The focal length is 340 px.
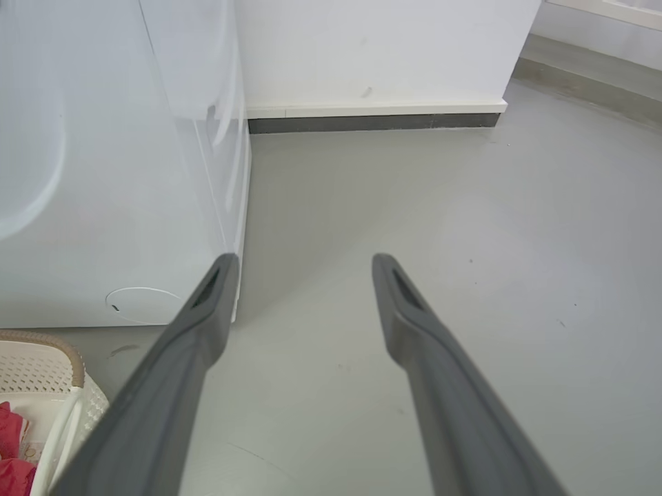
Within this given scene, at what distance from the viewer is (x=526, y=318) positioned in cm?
58.7

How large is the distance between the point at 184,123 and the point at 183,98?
22 millimetres

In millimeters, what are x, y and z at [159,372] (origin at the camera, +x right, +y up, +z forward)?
(-36, -26, 68)

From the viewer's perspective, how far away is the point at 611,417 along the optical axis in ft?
1.609

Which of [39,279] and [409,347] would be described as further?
[39,279]

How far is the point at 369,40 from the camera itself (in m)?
0.759

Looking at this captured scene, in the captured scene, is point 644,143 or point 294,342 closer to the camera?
point 294,342

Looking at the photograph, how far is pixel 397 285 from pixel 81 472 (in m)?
0.080

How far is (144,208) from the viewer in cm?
31.5

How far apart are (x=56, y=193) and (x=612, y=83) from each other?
1.401 m

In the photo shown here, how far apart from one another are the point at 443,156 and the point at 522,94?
18.61 inches

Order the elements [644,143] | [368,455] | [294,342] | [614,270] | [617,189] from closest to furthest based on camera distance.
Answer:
[368,455] → [294,342] → [614,270] → [617,189] → [644,143]

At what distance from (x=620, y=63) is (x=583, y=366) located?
3.754ft

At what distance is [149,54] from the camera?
0.215 meters

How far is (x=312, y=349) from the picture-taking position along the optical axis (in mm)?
530

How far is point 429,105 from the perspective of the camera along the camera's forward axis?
34.87 inches

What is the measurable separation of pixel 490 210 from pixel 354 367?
46.5cm

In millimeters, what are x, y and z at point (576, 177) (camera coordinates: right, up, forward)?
(582, 168, 840)

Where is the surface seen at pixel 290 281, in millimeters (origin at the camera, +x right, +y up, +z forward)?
(-74, -60, 610)

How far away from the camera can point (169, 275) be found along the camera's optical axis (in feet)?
1.326

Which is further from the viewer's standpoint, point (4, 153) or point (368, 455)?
point (368, 455)

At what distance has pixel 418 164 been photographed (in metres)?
0.847

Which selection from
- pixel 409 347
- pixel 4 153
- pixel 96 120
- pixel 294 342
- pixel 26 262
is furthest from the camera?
pixel 294 342
